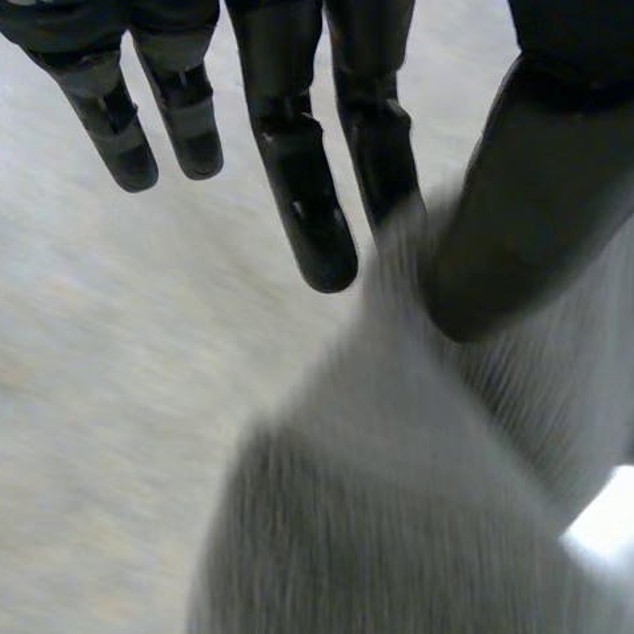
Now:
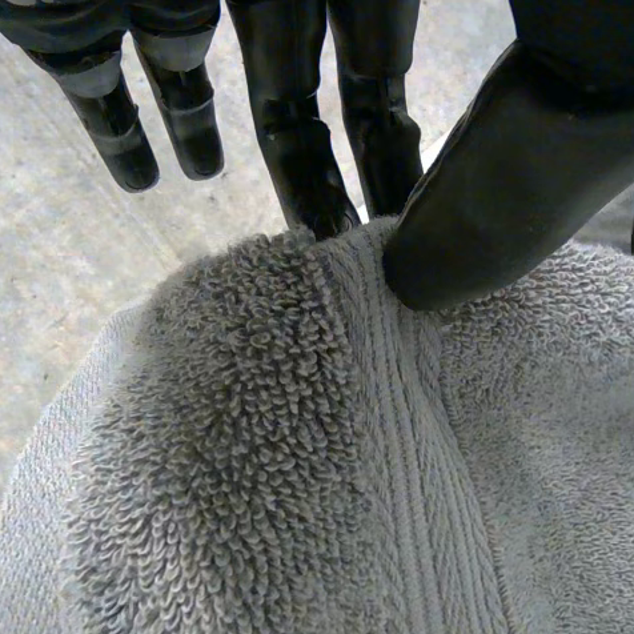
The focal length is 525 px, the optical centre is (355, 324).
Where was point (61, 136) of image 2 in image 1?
[246, 318]
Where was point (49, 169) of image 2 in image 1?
[234, 350]
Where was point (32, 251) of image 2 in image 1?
[215, 430]
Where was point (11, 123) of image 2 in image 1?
[204, 310]
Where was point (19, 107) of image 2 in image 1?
[212, 296]
